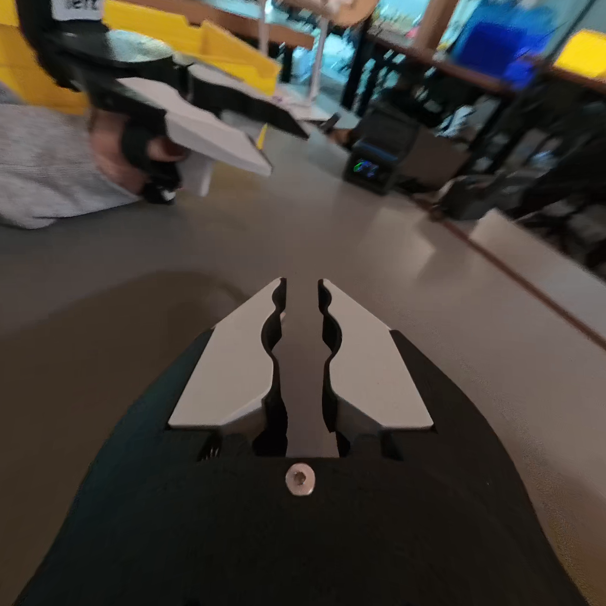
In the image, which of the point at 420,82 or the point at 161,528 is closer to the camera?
the point at 161,528

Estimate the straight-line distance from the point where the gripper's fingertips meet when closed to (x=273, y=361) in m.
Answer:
0.08

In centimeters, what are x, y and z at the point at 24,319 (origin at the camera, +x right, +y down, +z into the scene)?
(-17.9, 1.0, 16.4)

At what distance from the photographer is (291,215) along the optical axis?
0.31 m

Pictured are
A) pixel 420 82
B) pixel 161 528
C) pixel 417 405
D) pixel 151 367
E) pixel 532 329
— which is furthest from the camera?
pixel 420 82

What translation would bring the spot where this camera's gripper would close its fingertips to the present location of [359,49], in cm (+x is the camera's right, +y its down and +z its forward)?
(36.4, -163.4, 150.0)

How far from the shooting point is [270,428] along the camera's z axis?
15.7 centimetres

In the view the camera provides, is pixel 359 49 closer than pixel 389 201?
No

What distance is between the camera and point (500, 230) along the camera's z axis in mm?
415

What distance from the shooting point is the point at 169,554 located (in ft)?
0.14

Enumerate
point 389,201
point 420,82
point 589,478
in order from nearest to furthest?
point 589,478
point 389,201
point 420,82

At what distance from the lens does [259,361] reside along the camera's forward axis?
8.2 centimetres

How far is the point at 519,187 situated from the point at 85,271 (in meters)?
0.52

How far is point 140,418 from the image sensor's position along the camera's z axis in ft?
0.21

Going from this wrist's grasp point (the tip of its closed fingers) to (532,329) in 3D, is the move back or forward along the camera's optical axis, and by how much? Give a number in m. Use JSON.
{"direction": "forward", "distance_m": 0.122}

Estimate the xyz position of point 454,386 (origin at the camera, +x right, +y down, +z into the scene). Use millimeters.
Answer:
(44, 24, 73)

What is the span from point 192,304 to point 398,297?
194 millimetres

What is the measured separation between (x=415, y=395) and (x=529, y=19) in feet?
7.64

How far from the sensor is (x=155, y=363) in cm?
16.6

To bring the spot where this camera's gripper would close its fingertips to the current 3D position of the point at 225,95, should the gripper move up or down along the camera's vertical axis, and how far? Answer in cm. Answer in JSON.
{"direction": "up", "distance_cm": 14.6}

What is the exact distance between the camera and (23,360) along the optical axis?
0.491ft

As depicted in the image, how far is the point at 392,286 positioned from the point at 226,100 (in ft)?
0.72

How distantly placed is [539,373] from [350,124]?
606 mm

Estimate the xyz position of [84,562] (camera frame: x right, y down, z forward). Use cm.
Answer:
(-3.5, 4.1, 4.1)

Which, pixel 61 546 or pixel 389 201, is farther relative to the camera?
pixel 389 201

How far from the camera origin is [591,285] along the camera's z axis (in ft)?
1.21

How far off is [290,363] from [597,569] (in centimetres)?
21.8
